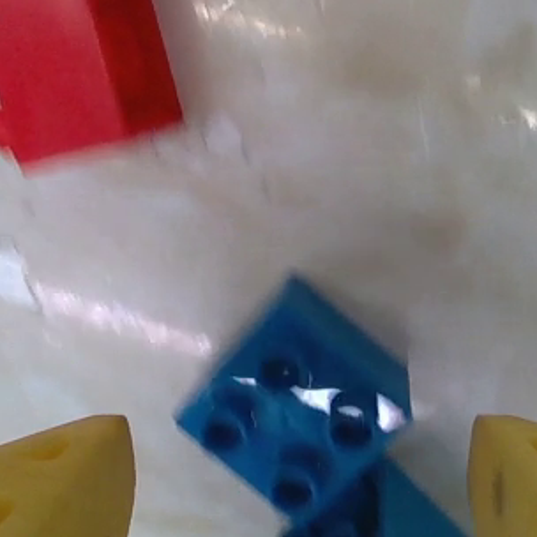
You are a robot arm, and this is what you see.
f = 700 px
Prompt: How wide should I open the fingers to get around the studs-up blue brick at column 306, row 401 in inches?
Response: 1.2 in

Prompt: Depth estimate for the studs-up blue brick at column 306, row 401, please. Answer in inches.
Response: 4.9 in

